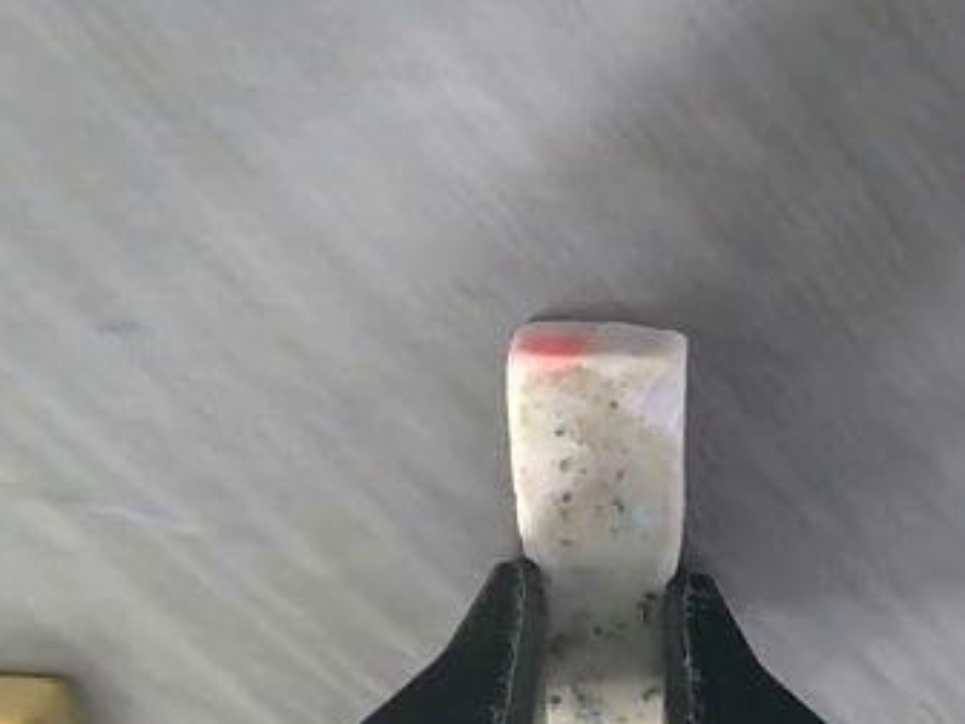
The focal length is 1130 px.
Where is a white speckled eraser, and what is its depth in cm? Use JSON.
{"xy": [595, 386], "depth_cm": 12.7}
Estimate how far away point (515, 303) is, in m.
0.136
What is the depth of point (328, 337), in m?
0.140
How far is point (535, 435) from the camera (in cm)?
13.0
